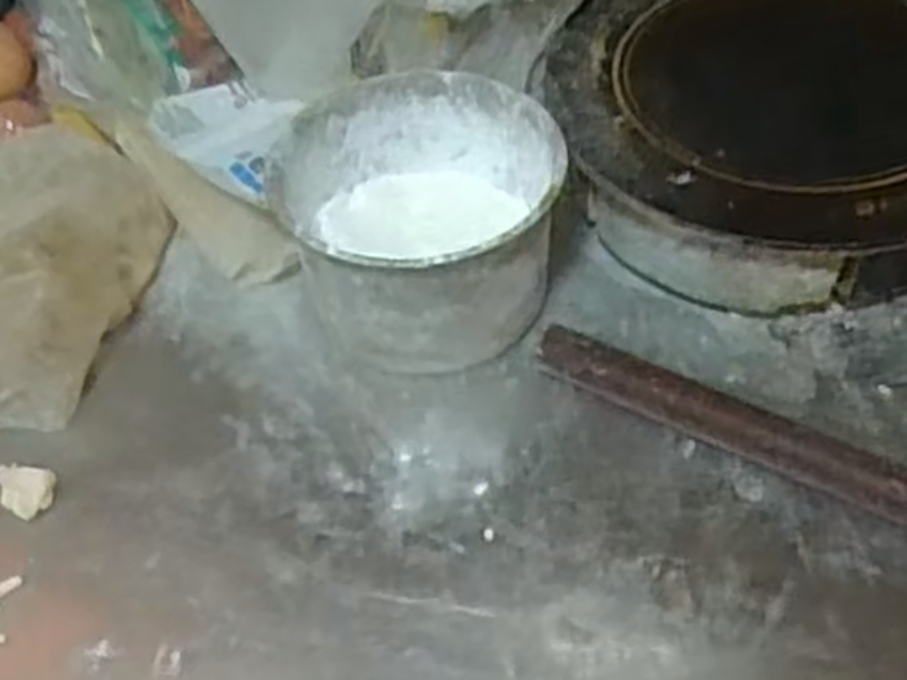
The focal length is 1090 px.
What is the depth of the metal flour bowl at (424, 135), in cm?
60.9
